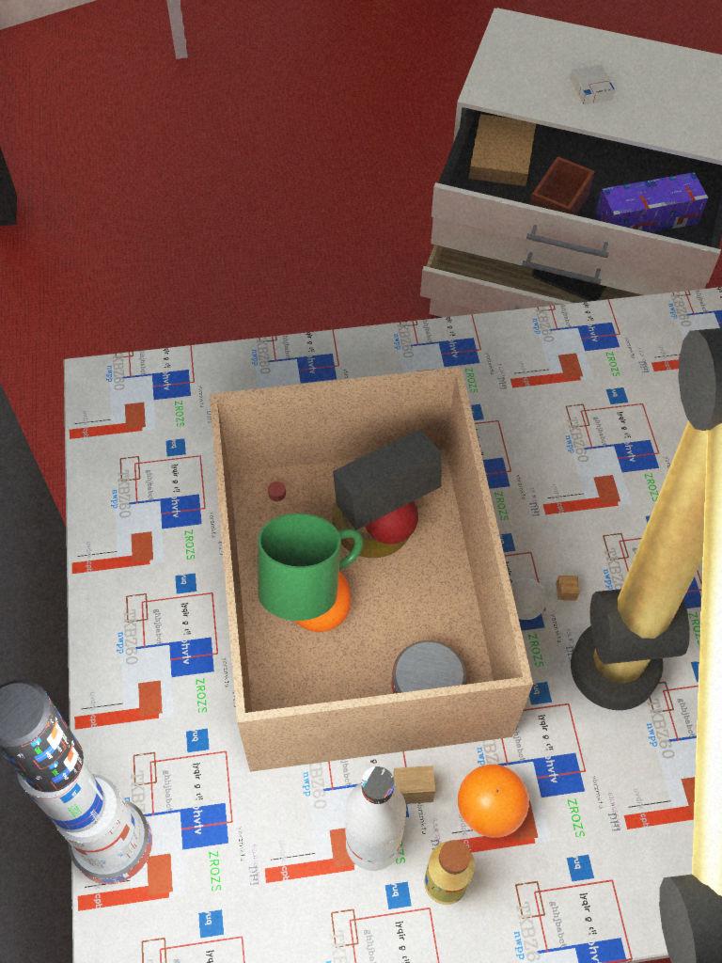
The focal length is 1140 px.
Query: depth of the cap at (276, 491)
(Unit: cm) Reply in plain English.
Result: It's about 144 cm away.
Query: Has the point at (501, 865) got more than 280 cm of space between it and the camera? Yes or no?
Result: No
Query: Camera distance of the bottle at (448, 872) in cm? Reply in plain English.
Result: Depth: 111 cm.
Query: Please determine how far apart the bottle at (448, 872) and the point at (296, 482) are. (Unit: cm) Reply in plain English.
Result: Straight line: 55 cm.
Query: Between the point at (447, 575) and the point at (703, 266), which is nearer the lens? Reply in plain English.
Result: the point at (447, 575)
